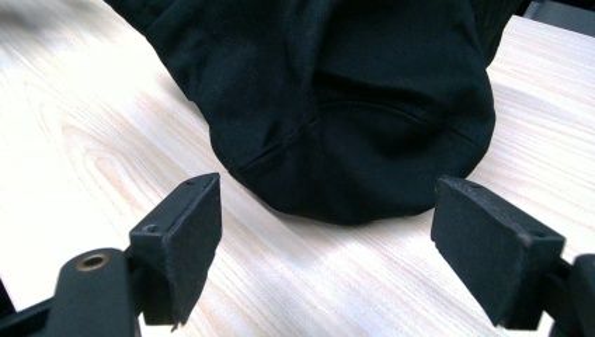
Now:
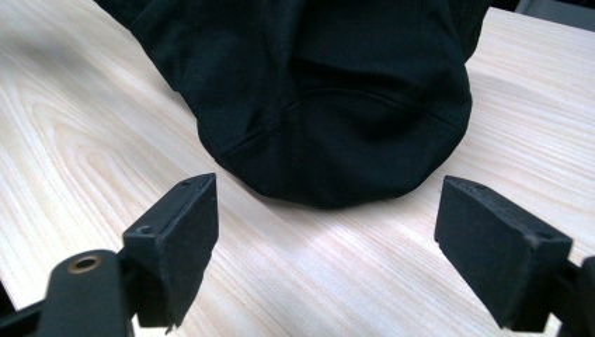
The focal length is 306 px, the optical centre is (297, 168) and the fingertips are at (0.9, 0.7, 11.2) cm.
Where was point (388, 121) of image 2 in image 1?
[409, 137]
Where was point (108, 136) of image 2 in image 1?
[117, 140]
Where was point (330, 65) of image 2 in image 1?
[353, 78]
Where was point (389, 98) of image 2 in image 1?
[411, 114]
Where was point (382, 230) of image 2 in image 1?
[399, 249]
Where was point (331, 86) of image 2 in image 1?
[353, 100]
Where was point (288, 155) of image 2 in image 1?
[306, 171]
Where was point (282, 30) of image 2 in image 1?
[306, 42]
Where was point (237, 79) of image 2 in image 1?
[255, 89]
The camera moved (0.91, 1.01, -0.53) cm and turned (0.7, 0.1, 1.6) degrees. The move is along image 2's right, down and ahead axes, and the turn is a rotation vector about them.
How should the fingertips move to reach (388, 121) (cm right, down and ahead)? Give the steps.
Match in image 1: (409, 137)
Lens distortion: small
Corrected for the turn = (409, 137) rotated by (-0.7, -0.1, -1.6) degrees = (407, 138)
Disparity in x = 407 - 388 = 19 px
Pixels from centre = 407 - 297 = 110 px
Depth = (focal length * move right - pixels from centre * move ahead) / disparity = (306 * 0.91 - 110 * (-0.53)) / 19 = (278.46 - (-58.3)) / 19 = 336.76 / 19 = 17.7 cm
Right of the camera = (x - centre x) * depth / focal length = (388 - 297) * 17.7 / 306 = 5.3 cm
Down from the camera = (y - centre y) * depth / focal length = (121 - 168) * 17.7 / 306 = -2.7 cm
Offset = (right, down, depth) - fingertips = (5.3, -2.7, 17.7) - (0.9, 0.7, 11.2) = (4.4, -3.4, 6.5) cm
If I closed now, would that point be between the fingertips? no
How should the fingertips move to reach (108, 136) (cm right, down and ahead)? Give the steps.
Match in image 1: (117, 140)
Lens distortion: small
Corrected for the turn = (117, 140) rotated by (-0.7, -0.1, -1.6) degrees = (116, 149)
Disparity in y = 149 - 136 = 13 px
Pixels from centre = 149 - 168 = -19 px
Depth = (focal length * move down - pixels from centre * move ahead) / disparity = (306 * 1.01 - (-19) * (-0.53)) / 13 = (309.06 - 10.07) / 13 = 298.99 / 13 = 23.0 cm
Right of the camera = (x - centre x) * depth / focal length = (108 - 297) * 23.0 / 306 = -14.2 cm
Down from the camera = (y - centre y) * depth / focal length = (136 - 168) * 23.0 / 306 = -2.4 cm
Offset = (right, down, depth) - fingertips = (-14.2, -2.4, 23.0) - (0.9, 0.7, 11.2) = (-15.1, -3.1, 11.8) cm
If I closed now, would that point be between the fingertips? no
